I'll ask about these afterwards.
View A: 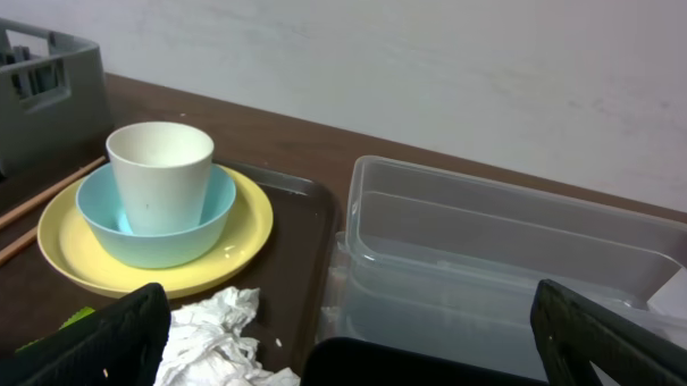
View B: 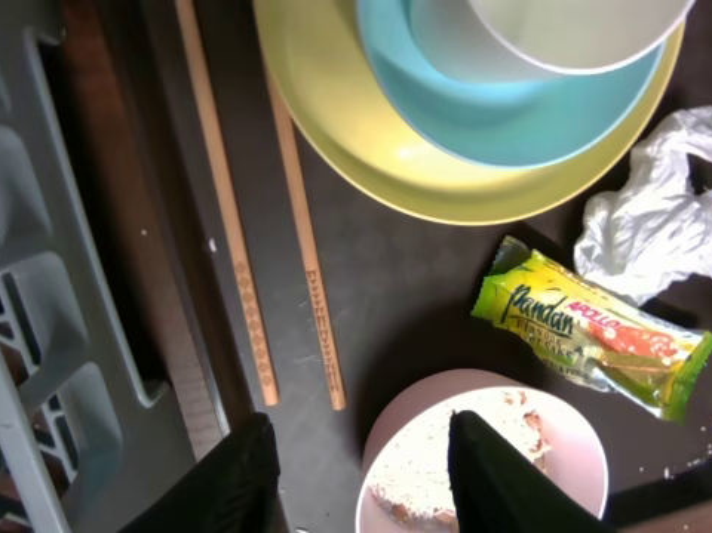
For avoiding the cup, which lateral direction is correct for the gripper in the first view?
Right
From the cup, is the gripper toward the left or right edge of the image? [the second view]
Left
